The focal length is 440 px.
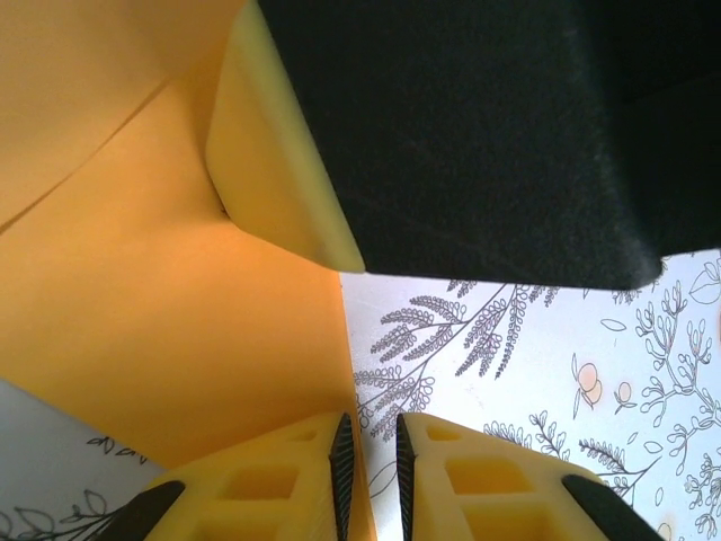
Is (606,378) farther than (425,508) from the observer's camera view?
Yes

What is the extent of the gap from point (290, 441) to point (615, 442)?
119 millimetres

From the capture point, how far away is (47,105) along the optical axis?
7.4 cm

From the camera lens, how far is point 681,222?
4.8 cm

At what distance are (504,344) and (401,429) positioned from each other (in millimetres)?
49

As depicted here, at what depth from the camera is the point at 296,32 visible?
48mm

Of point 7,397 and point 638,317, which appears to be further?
point 638,317

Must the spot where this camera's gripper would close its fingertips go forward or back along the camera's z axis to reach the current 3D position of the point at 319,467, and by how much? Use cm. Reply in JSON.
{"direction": "back", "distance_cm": 2.6}

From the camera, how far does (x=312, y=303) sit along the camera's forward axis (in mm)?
95

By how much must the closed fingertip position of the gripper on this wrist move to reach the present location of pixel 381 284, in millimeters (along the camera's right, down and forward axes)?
(2, -31, 10)

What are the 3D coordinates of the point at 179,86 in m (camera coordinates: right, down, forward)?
(-0.036, -0.036, 0.084)

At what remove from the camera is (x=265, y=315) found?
0.294 ft

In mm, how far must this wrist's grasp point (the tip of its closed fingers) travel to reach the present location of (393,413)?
11

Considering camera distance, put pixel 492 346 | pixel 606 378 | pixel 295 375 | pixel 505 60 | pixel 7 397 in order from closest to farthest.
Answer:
pixel 505 60
pixel 7 397
pixel 295 375
pixel 492 346
pixel 606 378

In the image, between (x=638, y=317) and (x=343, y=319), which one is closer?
(x=343, y=319)

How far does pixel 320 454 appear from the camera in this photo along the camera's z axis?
0.232 ft

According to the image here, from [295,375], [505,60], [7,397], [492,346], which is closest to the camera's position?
[505,60]

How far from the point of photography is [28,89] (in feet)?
0.239

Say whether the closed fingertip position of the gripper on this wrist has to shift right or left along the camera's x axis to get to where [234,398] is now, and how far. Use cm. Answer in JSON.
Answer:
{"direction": "left", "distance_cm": 2.7}

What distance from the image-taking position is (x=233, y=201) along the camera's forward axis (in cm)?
7.9

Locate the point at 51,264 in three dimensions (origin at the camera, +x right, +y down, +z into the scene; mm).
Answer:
(-52, -1, 73)

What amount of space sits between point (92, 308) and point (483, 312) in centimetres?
9.0

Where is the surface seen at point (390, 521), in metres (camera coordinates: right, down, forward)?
(0.006, 0.058, 0.101)

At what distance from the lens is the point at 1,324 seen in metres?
0.069

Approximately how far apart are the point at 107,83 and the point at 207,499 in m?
0.072

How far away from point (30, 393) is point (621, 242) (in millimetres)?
88
